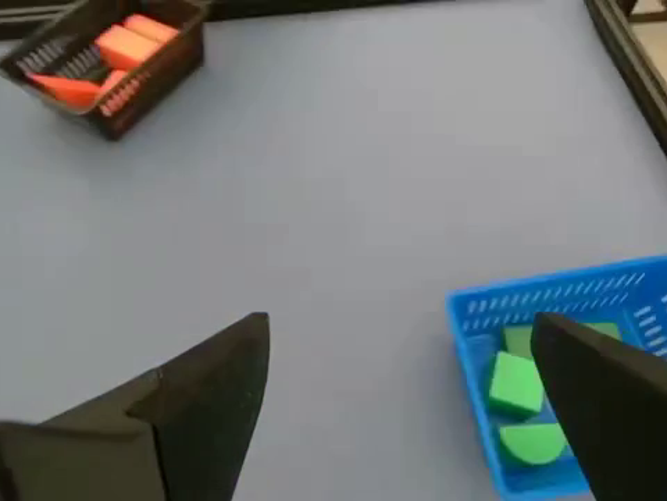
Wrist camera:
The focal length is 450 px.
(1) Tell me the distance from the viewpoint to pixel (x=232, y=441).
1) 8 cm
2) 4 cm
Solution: 1)
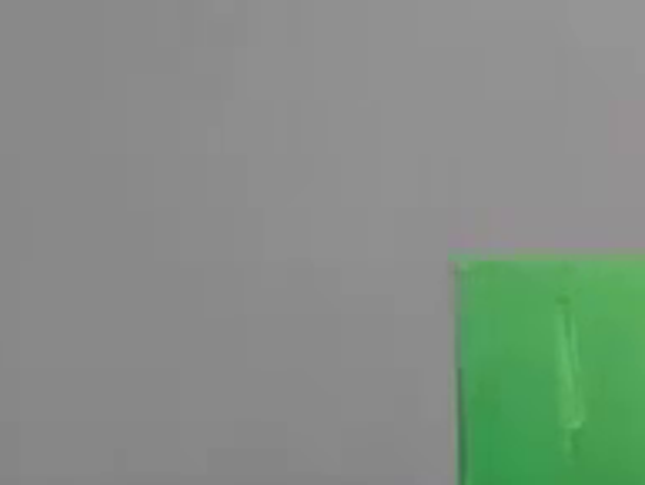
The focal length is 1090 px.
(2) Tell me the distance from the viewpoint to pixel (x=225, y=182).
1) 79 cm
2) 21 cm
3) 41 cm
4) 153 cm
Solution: 2)
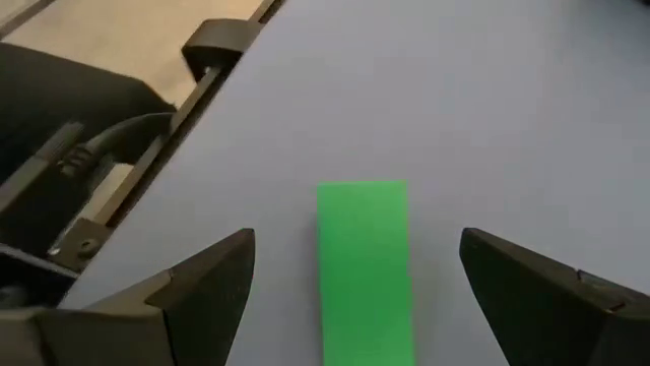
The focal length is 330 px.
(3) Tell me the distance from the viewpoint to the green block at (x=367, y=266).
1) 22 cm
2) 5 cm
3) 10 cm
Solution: 3)
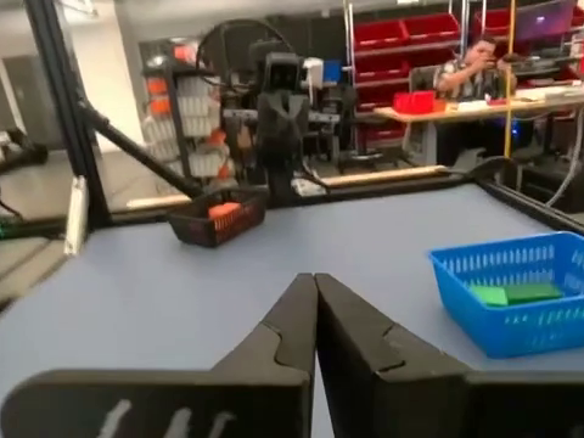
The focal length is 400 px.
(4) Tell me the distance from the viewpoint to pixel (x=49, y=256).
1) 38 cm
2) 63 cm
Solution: 2)
